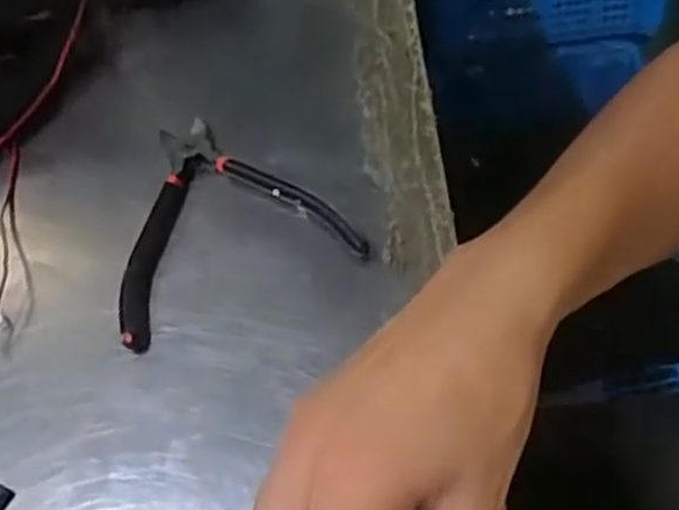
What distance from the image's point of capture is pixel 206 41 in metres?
0.537

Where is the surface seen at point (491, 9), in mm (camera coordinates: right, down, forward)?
(232, -371, 1174)

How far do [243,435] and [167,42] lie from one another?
299mm

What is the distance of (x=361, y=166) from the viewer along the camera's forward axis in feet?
1.465

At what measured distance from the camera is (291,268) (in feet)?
1.337

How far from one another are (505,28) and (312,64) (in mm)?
770

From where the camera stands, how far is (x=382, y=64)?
1.634 feet

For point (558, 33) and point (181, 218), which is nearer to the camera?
point (181, 218)

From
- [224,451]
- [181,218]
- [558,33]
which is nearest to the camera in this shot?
[224,451]

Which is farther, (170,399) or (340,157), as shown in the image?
(340,157)

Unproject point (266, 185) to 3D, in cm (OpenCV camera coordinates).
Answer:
(-3.9, -3.8, 44.0)

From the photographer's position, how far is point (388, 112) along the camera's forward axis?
474 millimetres

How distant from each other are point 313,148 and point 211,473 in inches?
7.75

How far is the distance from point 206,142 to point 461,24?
825 mm

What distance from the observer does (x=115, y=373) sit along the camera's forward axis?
0.390m

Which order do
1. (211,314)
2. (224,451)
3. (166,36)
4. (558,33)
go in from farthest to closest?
(558,33) → (166,36) → (211,314) → (224,451)

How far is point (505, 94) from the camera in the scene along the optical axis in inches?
48.94

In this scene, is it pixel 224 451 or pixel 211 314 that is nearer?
pixel 224 451

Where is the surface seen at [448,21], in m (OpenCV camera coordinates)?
(0.169, -0.356, 1.190)

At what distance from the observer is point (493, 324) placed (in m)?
0.256

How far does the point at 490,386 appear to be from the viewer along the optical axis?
0.799 ft

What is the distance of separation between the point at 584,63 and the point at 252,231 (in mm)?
939

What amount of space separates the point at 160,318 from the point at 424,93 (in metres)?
0.207
